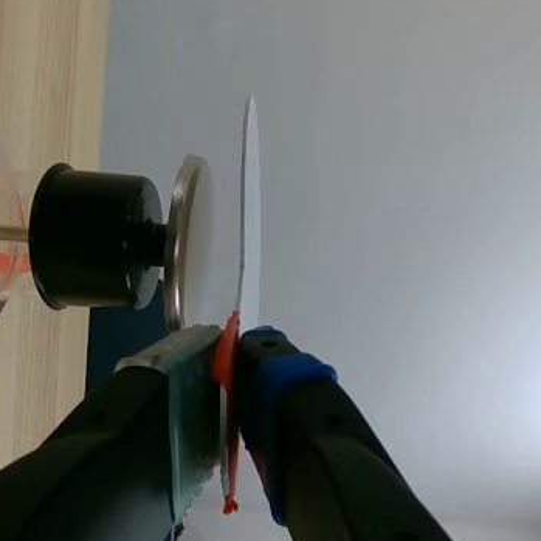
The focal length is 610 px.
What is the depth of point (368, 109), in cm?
108.5
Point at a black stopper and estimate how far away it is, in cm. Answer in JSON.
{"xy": [98, 231], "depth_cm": 14.7}
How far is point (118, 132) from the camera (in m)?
1.16
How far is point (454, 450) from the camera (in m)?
2.14
